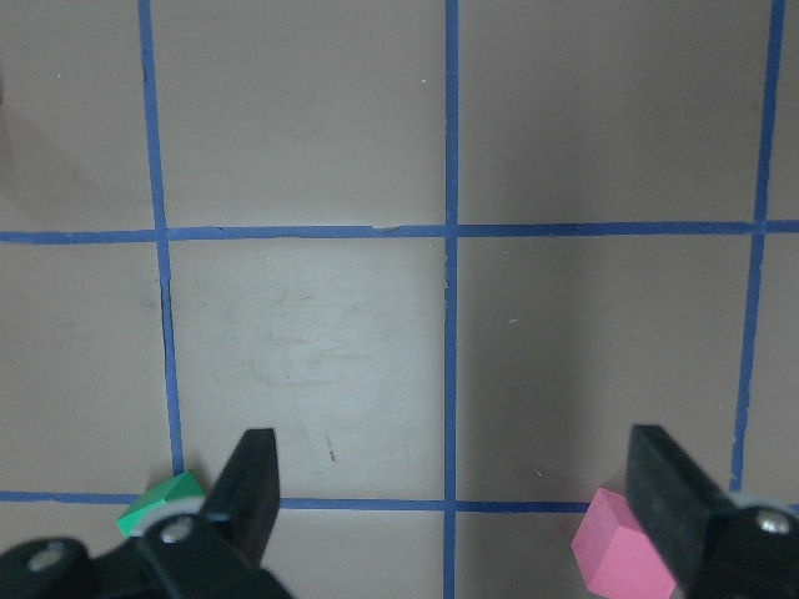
If you cut the photo vertically between the green cube at [181, 487] and the pink cube at [619, 564], would the pink cube at [619, 564] be on the right-hand piece?
yes
Shove the green cube at [181, 487] toward the pink cube at [619, 564]: does it go right or left in this picture?
right
